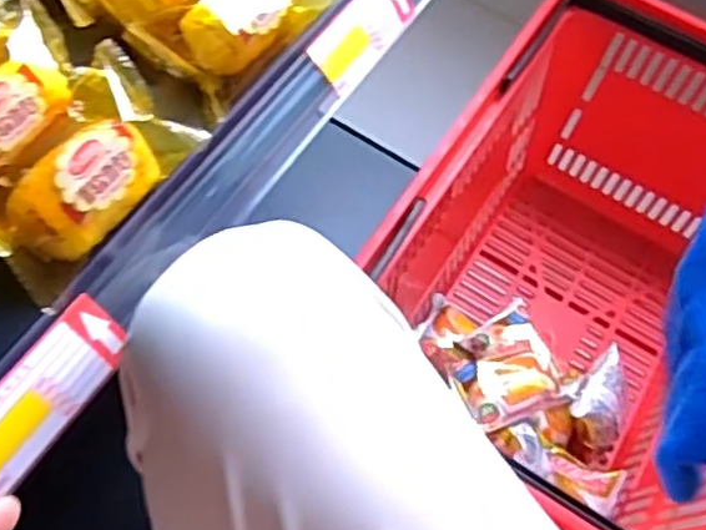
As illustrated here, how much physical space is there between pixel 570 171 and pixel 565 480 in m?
0.365

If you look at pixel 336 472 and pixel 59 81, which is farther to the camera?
pixel 59 81

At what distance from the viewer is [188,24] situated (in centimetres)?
43.1

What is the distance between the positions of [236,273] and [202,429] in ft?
0.225

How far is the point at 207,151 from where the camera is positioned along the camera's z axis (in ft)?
1.419

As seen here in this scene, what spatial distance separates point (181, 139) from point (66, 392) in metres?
0.141

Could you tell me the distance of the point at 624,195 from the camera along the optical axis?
0.904m

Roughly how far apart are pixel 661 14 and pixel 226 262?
57.3cm

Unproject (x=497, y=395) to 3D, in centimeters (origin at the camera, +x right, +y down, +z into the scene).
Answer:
(12.2, 11.0, 69.9)

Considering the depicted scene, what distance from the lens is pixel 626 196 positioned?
0.903 meters

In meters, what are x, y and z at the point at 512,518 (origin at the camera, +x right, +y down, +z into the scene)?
(0.071, 0.113, 0.373)

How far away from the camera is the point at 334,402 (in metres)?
0.334

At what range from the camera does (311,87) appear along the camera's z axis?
47.8 cm

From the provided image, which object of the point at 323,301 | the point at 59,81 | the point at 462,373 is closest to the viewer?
the point at 323,301

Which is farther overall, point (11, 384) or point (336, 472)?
point (11, 384)

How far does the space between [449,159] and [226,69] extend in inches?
10.62

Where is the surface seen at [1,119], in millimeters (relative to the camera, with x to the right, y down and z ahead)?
(-173, -72, 388)

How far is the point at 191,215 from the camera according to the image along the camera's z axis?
440 mm

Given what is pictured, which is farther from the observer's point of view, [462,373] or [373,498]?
[462,373]

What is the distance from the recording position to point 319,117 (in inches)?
18.97

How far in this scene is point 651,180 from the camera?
871mm

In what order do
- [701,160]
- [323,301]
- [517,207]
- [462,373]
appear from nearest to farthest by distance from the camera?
[323,301] → [462,373] → [701,160] → [517,207]

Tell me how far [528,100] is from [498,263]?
18.9cm
